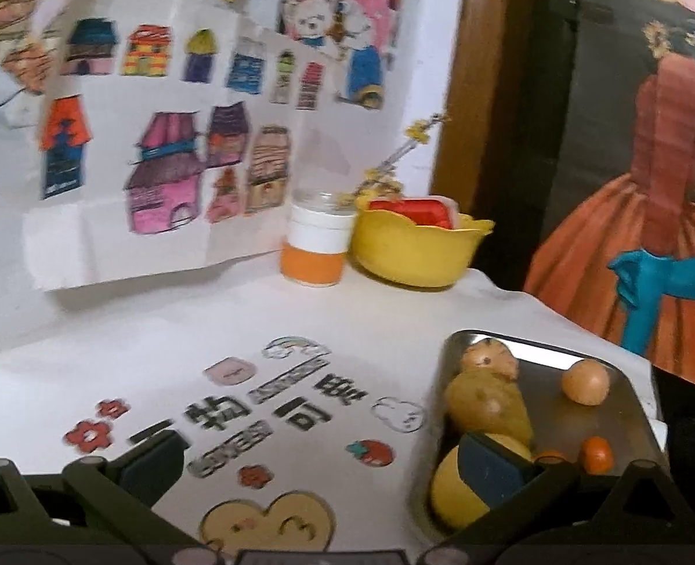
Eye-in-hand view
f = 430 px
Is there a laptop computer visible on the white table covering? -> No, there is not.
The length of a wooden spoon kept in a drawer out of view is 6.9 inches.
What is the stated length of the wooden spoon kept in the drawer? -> 6.9 inches
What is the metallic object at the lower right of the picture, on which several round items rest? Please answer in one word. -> Tray
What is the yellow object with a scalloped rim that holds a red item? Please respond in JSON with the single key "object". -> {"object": "bowl"}
Does the yellow fruit located at (453, 493) lie beyond 20in of the camera? Reply YES or NO. -> NO.
Which is farther away in this picture, the point at (102, 390) or the printed cloth located at (178, 357)? -> The printed cloth located at (178, 357).
